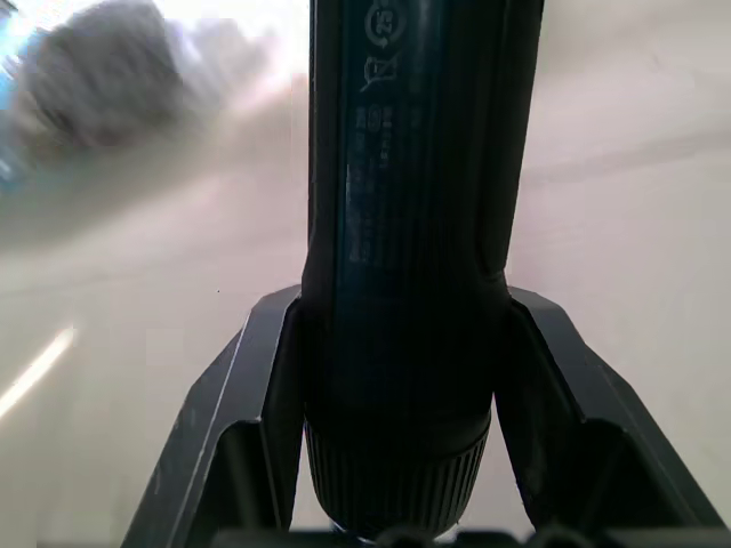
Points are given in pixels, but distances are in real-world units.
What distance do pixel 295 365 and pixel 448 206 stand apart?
36 mm

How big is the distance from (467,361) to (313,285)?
28 mm

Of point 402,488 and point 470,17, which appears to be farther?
point 402,488

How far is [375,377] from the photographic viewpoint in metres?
0.073

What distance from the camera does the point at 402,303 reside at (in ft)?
0.221

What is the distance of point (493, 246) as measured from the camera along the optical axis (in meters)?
0.068

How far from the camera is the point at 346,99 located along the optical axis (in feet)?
0.202

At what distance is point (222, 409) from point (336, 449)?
0.090 ft

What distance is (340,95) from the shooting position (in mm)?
62

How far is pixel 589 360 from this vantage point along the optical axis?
6.6 centimetres

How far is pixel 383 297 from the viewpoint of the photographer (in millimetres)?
67

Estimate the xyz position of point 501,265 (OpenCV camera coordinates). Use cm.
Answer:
(2.2, -0.1, 7.1)

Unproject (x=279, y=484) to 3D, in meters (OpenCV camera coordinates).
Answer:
(-0.013, 0.031, 0.065)

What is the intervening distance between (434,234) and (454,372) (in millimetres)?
24

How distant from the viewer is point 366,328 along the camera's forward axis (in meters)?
0.070

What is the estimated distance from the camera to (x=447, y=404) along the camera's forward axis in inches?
2.93

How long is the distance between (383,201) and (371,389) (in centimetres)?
3.1

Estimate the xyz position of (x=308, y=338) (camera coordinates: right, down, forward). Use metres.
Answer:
(-0.010, 0.012, 0.078)
